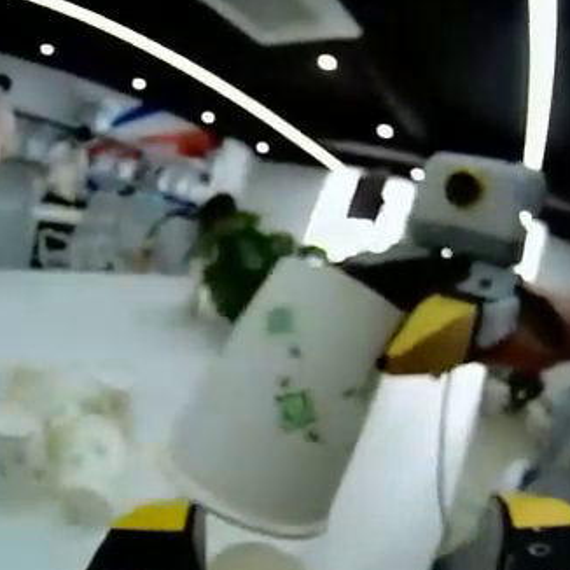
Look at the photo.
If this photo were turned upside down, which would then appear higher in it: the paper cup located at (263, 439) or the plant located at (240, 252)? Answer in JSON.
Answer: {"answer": "the paper cup"}
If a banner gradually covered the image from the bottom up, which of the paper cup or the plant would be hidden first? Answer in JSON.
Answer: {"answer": "the paper cup"}
